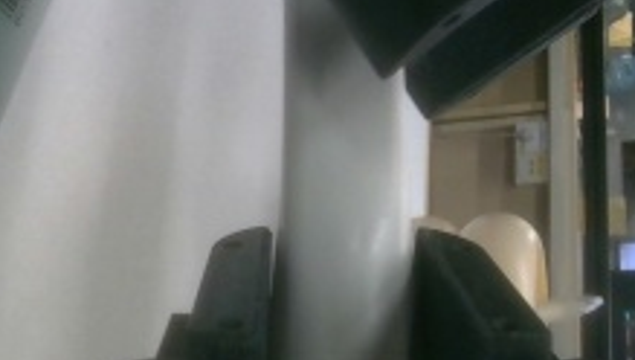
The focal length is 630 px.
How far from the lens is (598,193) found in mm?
1148

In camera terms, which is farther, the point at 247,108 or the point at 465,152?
the point at 465,152

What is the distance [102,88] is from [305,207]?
111 mm

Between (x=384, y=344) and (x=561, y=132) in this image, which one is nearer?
(x=384, y=344)

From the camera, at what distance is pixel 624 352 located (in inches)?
69.79

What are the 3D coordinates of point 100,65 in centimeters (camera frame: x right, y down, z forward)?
(-6.0, -3.1, 17.3)

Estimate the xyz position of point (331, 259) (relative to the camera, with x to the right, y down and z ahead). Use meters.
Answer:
(0.002, 0.010, 0.079)

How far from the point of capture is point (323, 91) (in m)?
0.087

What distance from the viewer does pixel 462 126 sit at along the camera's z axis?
68.36 inches

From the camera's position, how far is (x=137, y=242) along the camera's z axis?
0.181 m

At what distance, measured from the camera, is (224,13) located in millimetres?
238

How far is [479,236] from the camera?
255mm

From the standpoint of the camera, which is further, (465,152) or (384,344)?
(465,152)

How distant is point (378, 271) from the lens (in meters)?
0.078

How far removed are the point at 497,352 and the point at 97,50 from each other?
0.479ft

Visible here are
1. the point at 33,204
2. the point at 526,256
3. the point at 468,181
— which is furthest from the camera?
the point at 468,181

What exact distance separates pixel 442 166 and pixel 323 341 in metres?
1.692

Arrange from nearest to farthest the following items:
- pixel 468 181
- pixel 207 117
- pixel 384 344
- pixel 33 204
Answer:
pixel 384 344 → pixel 33 204 → pixel 207 117 → pixel 468 181

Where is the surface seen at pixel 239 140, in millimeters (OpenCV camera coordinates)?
(-30, -14, 240)

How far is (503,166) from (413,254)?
1.656 m

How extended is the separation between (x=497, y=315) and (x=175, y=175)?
0.151 metres

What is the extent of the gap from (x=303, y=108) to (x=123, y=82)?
0.360 feet

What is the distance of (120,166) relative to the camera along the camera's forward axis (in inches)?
6.95
